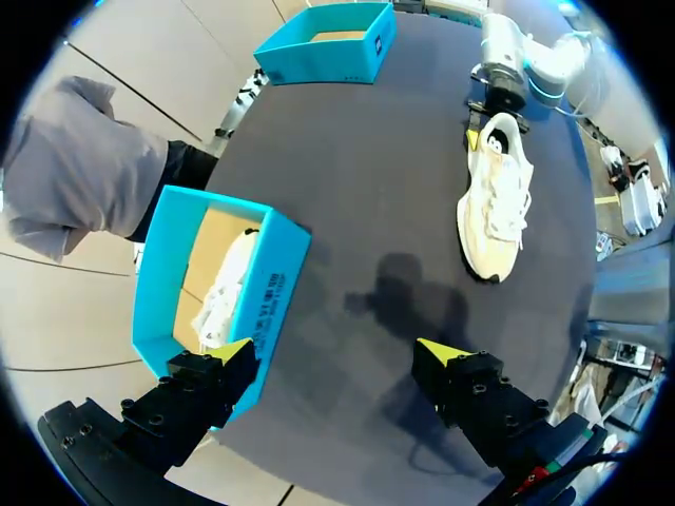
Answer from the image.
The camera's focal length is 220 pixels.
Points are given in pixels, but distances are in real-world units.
<question>need distance point column 301, row 269 to point column 485, row 369
Round it.</question>
<answer>around 35 centimeters</answer>
<question>Depth reading at point column 286, row 410? Round it.</question>
<answer>around 36 centimeters</answer>
<question>Does point column 452, row 283 lie farther from the camera than point column 301, row 269? True or false?</question>
<answer>false</answer>
<question>Estimate the camera's range to point column 223, row 174. Round it.</question>
<answer>around 48 centimeters</answer>
<question>Depth estimate for point column 258, row 174, please. Round it.</question>
<answer>around 45 centimeters</answer>
<question>What distance is point column 435, row 142 from the camera at? Round it.</question>
<answer>around 36 centimeters</answer>
<question>From where this photo was taken, how far away is point column 485, row 369? Round it.</question>
<answer>around 6 centimeters</answer>
